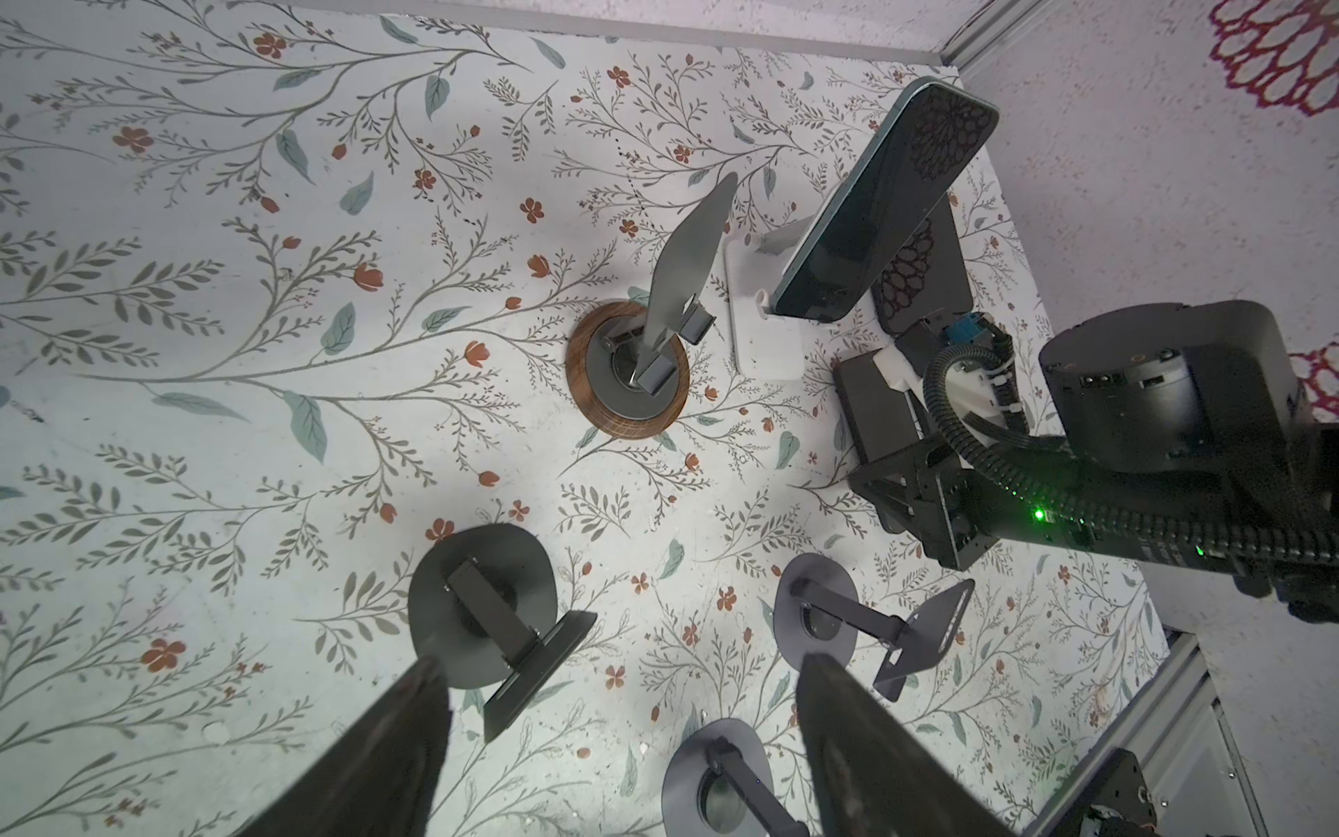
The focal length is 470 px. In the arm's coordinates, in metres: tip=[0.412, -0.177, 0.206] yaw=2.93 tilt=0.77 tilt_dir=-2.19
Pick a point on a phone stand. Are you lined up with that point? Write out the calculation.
Phone stand: pixel (481, 602)
Spot straight below the gripper: (503, 583)
Error right in the picture ≈ -0.014 m
Error up in the picture ≈ -0.005 m
Picture right, in the arm's axes = (cos(yaw), sin(yaw)) = (cos(2.93), sin(2.93)) = (-0.978, 0.210)
Picture up, in the arm's axes = (-sin(yaw), cos(yaw)) = (-0.210, -0.978)
Move = error right × picture right + error up × picture up = -0.014 × (-0.978, 0.210) + (-0.005) × (-0.210, -0.978) = (0.015, 0.002) m
New position = tip + move = (0.412, -0.177) + (0.015, 0.002) = (0.427, -0.175) m
Length of the move = √(0.015² + 0.002²) = 0.015 m
Lined up (within 0.02 m)? 0.015 < 0.02, so yes
